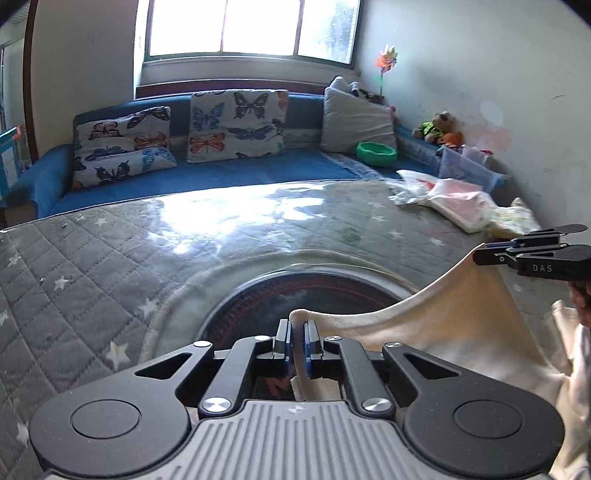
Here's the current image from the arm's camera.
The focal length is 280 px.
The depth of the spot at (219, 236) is 0.34 m.
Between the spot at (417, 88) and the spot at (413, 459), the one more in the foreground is the spot at (413, 459).
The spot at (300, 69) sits 2.11 m from the camera.
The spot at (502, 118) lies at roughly 1.22 m from the camera.
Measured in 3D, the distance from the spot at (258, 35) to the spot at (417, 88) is 1.52 m.
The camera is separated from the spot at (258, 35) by 1.90 m.
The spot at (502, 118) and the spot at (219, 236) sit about 1.89 m from each other.
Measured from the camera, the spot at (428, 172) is 1.60 m away.
